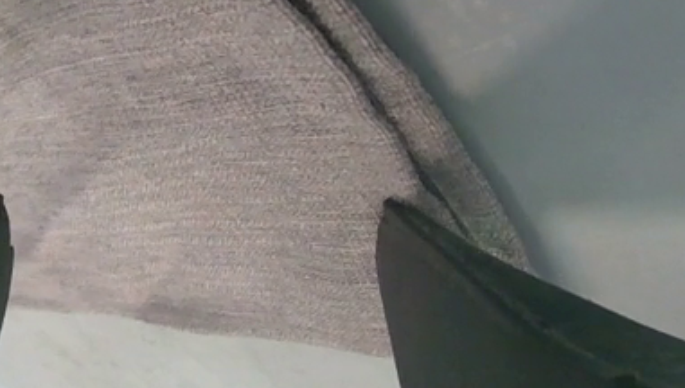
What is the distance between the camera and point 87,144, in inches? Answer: Roughly 7.0 in.
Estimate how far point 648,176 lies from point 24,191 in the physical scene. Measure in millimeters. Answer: ~166 mm
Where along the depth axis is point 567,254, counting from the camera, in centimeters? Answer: Roughly 14.5 cm.
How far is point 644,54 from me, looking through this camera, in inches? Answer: It's 4.1 in away.
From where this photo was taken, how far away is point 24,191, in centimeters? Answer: It's 21.6 cm away.
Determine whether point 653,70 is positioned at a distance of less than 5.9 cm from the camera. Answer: Nope
